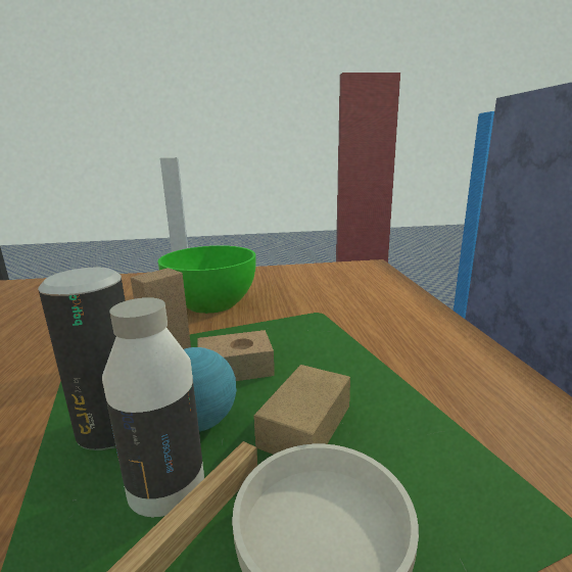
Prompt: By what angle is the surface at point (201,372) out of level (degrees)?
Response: Around 39°.

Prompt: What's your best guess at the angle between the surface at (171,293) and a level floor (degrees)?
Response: Around 90°.

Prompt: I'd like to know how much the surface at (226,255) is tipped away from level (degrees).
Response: Around 84°.

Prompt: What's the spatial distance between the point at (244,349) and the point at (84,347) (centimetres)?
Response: Around 15.6 cm.

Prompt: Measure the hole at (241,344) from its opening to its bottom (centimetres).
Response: Around 0.8 cm.

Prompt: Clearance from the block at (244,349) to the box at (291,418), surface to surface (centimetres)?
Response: Around 4.0 cm.

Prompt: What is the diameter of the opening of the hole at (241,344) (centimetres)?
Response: Around 2.4 cm.

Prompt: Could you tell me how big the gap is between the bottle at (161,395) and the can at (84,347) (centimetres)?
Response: Around 3.0 cm.

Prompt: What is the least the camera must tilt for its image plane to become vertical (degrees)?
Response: Around 19°.

